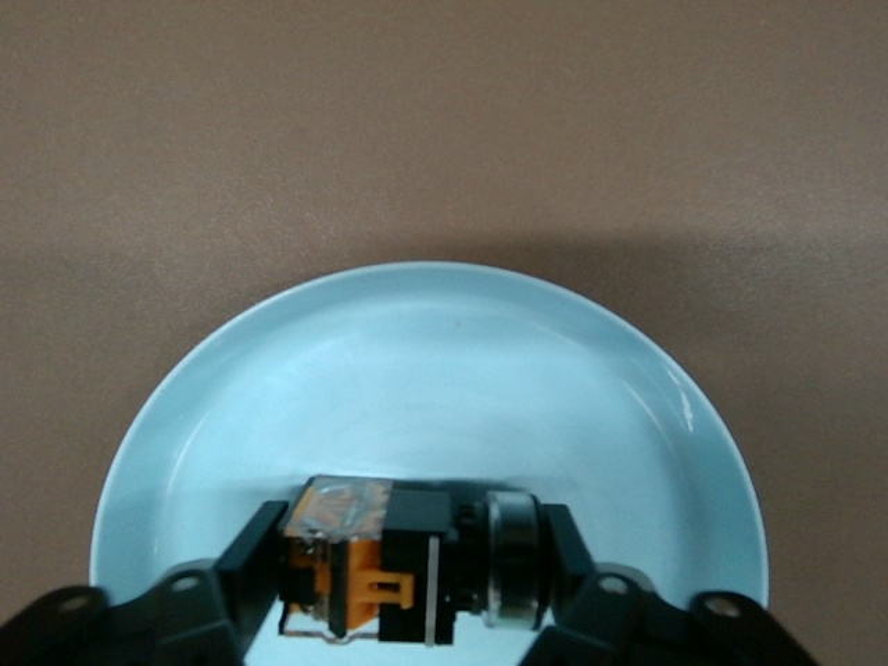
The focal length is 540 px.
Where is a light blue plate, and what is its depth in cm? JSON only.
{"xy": [403, 371], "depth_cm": 15.1}
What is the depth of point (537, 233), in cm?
15.5
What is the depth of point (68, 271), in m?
0.16
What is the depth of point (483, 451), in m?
0.15
